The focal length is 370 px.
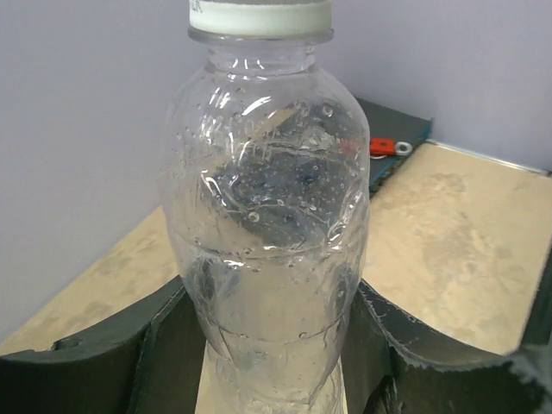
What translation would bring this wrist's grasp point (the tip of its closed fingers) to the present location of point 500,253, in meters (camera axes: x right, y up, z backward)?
(0.380, -0.053, -0.458)

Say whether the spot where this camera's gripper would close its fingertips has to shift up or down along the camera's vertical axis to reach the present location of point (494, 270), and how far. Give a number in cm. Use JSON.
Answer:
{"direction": "down", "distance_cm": 7.8}

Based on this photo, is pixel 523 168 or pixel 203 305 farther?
pixel 523 168

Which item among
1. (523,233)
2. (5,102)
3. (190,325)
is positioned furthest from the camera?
(523,233)

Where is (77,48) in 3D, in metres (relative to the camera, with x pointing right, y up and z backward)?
(-0.311, 0.248, -0.595)

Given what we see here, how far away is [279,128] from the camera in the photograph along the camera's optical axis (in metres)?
0.081

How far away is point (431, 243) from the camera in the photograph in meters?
0.642

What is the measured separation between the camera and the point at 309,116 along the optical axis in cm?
8.4

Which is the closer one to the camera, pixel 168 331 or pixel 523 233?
pixel 168 331

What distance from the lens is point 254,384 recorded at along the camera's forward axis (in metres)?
0.101

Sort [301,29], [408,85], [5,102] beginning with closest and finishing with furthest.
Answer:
[301,29], [5,102], [408,85]

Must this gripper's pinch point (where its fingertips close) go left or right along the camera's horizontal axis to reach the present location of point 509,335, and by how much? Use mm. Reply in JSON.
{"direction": "right", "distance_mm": 336}

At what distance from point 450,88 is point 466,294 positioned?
1.446 ft

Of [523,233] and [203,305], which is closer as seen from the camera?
[203,305]

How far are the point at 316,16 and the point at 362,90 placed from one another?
2.934ft

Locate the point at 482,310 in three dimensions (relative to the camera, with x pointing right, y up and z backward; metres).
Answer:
(0.313, -0.158, -0.545)

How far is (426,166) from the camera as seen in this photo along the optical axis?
0.775 meters

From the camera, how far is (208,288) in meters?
0.092

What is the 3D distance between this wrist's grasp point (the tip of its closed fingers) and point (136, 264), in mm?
640

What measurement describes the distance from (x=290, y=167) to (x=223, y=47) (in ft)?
0.096

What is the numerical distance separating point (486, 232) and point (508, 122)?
0.260 meters

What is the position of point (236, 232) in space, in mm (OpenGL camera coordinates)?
(-9, -6, -84)

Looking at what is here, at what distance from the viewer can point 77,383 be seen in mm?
54

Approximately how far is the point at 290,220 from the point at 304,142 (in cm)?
1.8

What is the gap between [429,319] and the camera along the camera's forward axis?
551 millimetres

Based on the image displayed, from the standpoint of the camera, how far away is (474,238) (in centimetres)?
63.4

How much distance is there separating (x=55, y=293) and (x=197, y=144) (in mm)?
757
